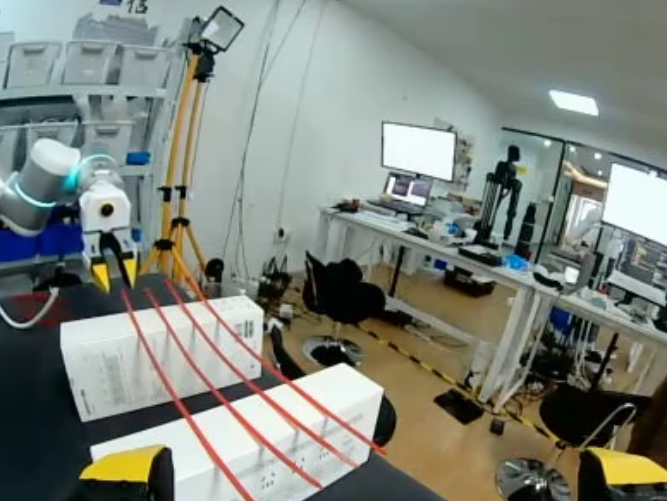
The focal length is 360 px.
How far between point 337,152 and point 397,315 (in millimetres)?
1631

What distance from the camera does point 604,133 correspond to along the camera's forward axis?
4137 mm

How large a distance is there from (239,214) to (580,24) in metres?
3.066

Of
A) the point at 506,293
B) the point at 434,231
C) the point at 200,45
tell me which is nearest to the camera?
the point at 200,45

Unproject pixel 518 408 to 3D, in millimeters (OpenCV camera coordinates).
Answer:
(1036, 879, 1711)

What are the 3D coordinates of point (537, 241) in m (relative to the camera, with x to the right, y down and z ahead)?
(3.280, -0.218, 5.233)

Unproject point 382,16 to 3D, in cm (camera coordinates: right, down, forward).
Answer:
(39.9, -233.7, 303.1)

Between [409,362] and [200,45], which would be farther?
[409,362]

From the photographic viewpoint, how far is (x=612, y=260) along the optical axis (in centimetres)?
214.2

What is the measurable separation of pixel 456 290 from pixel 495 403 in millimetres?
2143

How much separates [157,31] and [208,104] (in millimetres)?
698

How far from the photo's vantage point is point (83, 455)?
28.9cm

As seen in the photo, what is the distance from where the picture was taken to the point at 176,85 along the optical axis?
1739 mm

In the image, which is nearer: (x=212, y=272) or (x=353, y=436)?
(x=353, y=436)

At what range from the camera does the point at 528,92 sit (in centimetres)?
396.4

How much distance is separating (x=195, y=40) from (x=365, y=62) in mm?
2098

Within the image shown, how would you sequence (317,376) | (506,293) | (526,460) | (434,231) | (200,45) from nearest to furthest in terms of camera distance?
(317,376) → (526,460) → (200,45) → (434,231) → (506,293)

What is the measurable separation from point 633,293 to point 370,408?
1.765 m

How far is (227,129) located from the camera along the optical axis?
8.340 ft

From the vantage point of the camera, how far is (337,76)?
3.083 meters

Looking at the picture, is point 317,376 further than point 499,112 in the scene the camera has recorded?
No

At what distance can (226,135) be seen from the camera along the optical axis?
254.6cm

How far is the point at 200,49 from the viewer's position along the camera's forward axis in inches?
63.48
